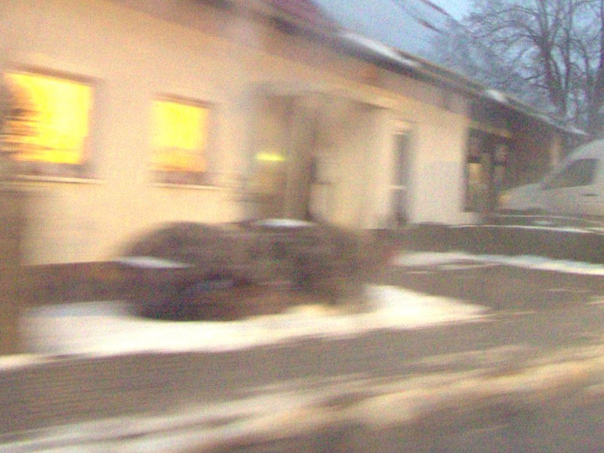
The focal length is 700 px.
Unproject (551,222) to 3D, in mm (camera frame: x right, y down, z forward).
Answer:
(5028, -99, 15276)

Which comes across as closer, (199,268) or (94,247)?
(199,268)

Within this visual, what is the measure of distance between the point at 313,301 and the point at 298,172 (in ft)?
17.4

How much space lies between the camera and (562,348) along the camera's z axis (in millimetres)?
7077

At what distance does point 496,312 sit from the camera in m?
8.37

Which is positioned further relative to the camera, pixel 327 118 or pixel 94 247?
pixel 327 118

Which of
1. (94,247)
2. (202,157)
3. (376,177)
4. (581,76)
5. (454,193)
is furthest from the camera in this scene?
(581,76)

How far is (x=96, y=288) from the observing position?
8123 mm

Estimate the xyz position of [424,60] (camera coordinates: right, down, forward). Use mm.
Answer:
(2496, -3342, 15068)

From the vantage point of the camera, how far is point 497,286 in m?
10.2

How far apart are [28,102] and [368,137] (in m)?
7.92

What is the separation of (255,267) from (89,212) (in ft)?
8.05

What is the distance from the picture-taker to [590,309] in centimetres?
877

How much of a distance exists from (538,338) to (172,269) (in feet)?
11.9

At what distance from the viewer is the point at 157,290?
6653 millimetres

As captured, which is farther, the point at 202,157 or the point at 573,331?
the point at 202,157

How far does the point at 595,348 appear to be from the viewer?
7.22 metres

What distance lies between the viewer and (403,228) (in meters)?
16.1

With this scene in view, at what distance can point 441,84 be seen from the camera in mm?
15784

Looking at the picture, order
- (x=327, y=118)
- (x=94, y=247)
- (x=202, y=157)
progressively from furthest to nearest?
(x=327, y=118) → (x=202, y=157) → (x=94, y=247)

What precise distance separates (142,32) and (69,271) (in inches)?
123

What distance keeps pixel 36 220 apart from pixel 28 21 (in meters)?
3.23

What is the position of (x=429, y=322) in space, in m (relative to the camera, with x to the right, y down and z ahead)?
(1.31, 0.97, 7.75)
